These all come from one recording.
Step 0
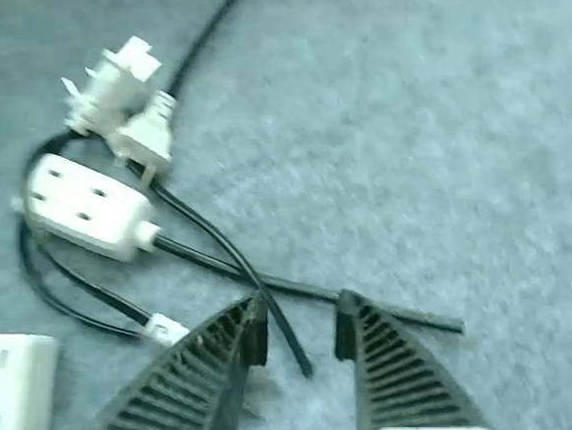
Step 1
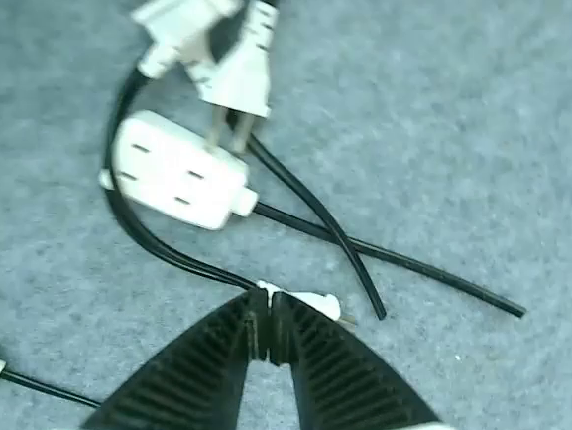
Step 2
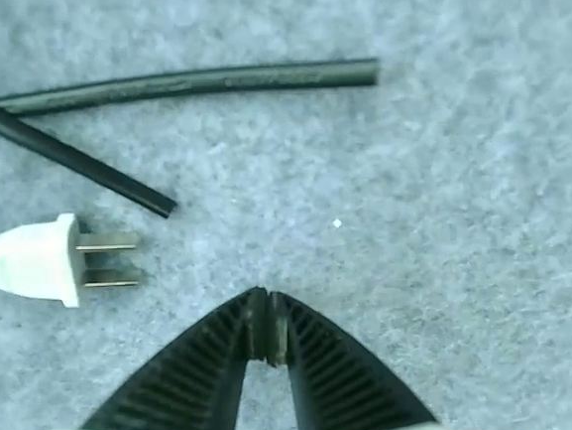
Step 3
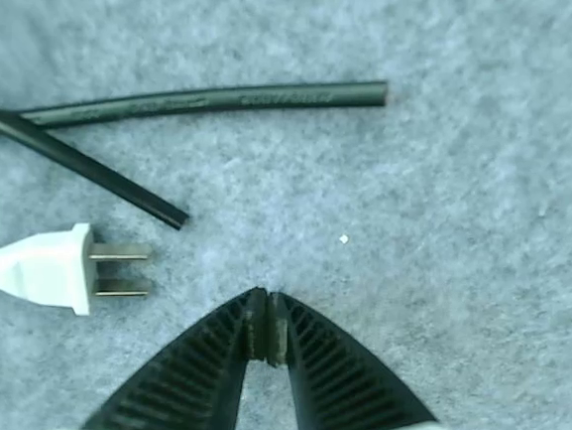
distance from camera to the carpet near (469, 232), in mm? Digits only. 119
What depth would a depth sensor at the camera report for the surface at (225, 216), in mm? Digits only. 119
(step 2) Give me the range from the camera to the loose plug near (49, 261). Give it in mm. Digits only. 113
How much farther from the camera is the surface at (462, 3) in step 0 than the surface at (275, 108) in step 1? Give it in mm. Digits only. 61
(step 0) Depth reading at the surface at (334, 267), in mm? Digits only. 189
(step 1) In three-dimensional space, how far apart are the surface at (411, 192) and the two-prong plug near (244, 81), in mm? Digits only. 83
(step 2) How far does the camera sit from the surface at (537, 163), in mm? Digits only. 109
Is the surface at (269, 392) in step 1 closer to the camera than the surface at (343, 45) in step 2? Nope
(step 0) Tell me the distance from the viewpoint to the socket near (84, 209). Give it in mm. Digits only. 186
